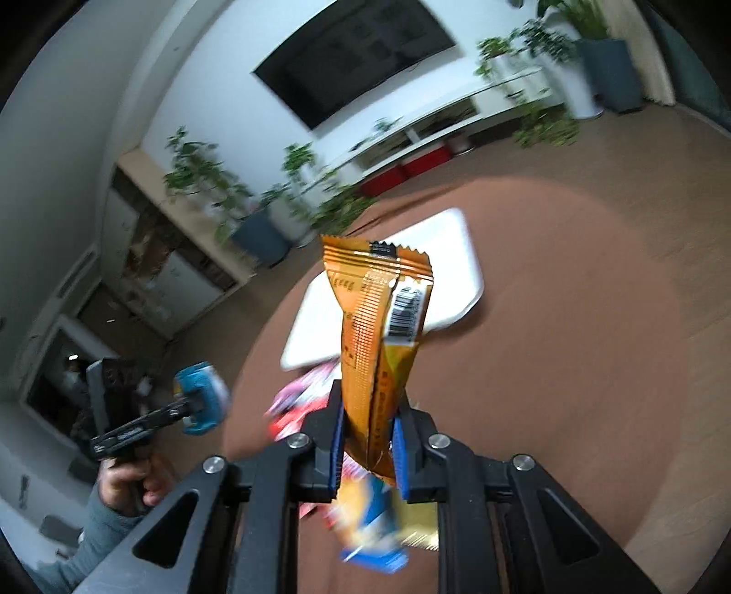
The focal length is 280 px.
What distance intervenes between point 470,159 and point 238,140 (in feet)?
6.540

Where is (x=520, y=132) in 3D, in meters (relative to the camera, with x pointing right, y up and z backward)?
(1.026, 1.236, -1.359)

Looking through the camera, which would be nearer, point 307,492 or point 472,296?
point 307,492

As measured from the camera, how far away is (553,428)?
0.160 meters

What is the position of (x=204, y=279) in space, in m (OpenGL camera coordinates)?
(-2.132, 0.502, -3.234)

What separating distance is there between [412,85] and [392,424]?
2.265 metres

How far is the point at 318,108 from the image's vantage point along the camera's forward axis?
1.721 meters

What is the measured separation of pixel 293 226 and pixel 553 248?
238.4 centimetres

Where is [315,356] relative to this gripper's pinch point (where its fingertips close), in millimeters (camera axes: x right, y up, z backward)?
(-67, -13, -228)

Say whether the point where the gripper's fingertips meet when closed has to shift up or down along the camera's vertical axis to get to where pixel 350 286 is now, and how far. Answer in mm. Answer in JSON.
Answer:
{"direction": "up", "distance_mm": 46}

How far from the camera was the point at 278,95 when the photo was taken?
64.42 inches

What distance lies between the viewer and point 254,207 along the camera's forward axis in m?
2.437

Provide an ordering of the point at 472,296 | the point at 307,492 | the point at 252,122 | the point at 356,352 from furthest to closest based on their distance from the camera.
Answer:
the point at 252,122 > the point at 472,296 > the point at 356,352 > the point at 307,492

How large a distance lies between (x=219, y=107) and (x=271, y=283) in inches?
71.03

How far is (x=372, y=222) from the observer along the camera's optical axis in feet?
1.900

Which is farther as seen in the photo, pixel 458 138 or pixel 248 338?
pixel 248 338

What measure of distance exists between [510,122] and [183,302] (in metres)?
4.642

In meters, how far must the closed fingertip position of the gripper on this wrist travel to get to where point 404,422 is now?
0.043

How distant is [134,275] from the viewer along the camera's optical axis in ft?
11.322

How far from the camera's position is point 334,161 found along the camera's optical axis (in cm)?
198.7

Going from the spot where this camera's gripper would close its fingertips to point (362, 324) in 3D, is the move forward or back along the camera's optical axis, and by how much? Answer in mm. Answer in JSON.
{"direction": "back", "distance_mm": 46}

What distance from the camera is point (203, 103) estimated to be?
5.531 feet

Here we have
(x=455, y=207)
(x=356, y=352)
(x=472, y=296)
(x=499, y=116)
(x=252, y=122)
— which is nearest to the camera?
(x=356, y=352)

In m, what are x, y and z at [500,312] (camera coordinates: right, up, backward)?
(0.132, 0.005, -0.254)

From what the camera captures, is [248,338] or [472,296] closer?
[472,296]

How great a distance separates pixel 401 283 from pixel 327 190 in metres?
2.228

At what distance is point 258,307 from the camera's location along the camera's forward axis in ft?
7.641
